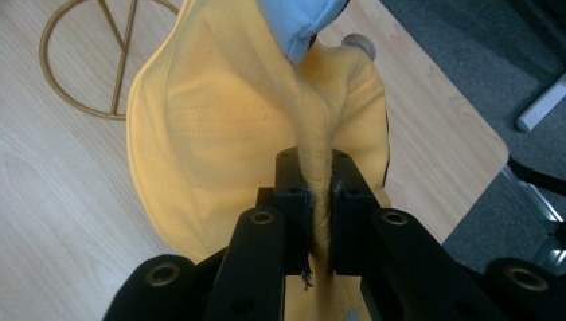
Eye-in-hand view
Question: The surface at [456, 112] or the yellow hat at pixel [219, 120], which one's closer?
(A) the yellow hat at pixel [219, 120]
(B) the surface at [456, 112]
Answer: (A)

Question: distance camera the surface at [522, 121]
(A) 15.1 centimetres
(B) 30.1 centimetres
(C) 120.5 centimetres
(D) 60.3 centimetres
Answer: (C)

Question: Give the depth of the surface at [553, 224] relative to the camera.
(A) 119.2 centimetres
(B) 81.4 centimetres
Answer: (A)

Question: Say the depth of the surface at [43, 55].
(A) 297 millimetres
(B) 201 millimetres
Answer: (A)

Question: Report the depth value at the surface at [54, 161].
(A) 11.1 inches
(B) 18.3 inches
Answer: (A)

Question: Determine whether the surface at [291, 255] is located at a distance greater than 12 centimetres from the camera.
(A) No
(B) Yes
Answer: (A)

